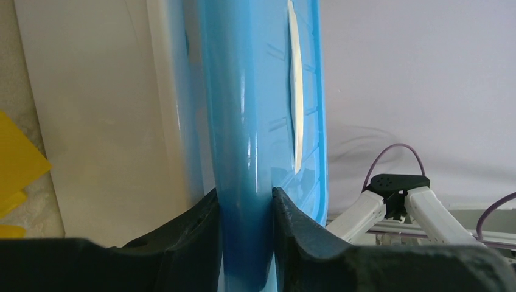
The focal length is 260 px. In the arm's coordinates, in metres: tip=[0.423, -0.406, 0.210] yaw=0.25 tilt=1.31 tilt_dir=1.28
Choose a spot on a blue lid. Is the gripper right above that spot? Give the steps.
Blue lid: at (244, 25)
Where the gripper would land: (76, 187)
Offset right in the picture ≈ -0.051 m (as if seen from straight overhead; perspective puts the point's pixel right of the landing spot)
Offset up in the picture ≈ 0.065 m
Picture right, in the arm's axes = (cos(yaw), sin(yaw)) = (cos(0.25), sin(0.25)) = (0.969, 0.247)
Picture up, in the arm's axes = (-sin(yaw), cos(yaw)) = (-0.247, 0.969)
Move = offset right · picture right + offset up · picture up = -0.051 · (0.969, 0.247) + 0.065 · (-0.247, 0.969) = (-0.065, 0.050) m
New position = tip + move = (0.423, -0.406) + (-0.065, 0.050) = (0.358, -0.356) m
Distance to move = √((-0.065)² + 0.050²) = 0.082 m
Lined up (within 0.02 m)? 0.082 ≥ 0.02, so no
